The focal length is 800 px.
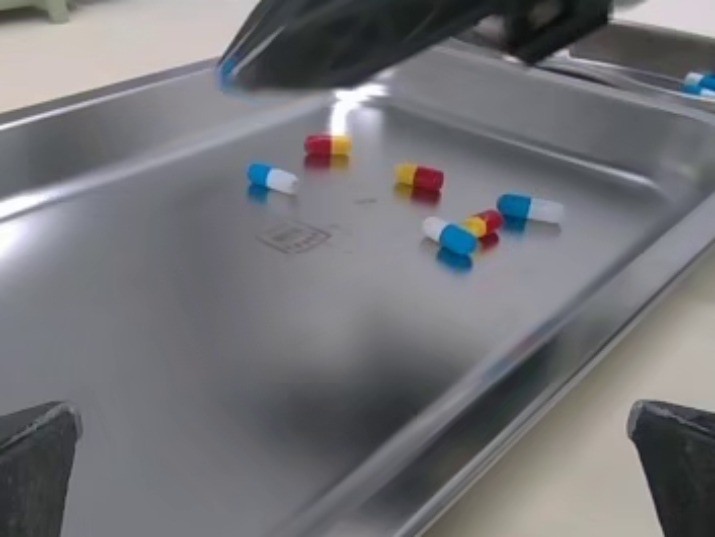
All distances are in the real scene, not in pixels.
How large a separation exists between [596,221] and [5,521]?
0.782 feet

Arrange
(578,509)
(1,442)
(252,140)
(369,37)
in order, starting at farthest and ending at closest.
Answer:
1. (252,140)
2. (369,37)
3. (578,509)
4. (1,442)

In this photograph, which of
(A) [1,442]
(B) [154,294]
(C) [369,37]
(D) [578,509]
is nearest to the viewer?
(A) [1,442]

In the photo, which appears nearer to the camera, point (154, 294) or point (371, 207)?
point (154, 294)

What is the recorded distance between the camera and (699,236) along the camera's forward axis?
0.740ft

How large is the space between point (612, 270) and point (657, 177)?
3.06 inches

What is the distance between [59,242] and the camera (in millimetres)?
243

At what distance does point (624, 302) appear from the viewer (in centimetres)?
19.2

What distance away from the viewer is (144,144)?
30.9cm

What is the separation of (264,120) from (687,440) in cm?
28.5

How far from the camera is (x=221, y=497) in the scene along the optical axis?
154 mm

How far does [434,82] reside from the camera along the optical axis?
14.62 inches

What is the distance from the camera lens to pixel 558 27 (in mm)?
215

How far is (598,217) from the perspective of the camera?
0.282 meters

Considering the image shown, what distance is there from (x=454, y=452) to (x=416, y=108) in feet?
0.825

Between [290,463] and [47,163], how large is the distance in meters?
0.168

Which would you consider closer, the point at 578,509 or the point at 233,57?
the point at 578,509

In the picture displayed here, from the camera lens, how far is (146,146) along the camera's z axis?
0.309 meters

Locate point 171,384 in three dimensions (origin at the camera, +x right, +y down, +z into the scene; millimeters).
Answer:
(-44, 27, 186)

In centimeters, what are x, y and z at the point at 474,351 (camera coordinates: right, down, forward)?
(3.0, 2.1, 20.6)

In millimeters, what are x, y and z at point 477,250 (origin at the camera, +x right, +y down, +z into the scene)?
(37, -5, 258)

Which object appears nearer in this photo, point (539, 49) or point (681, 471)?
point (681, 471)
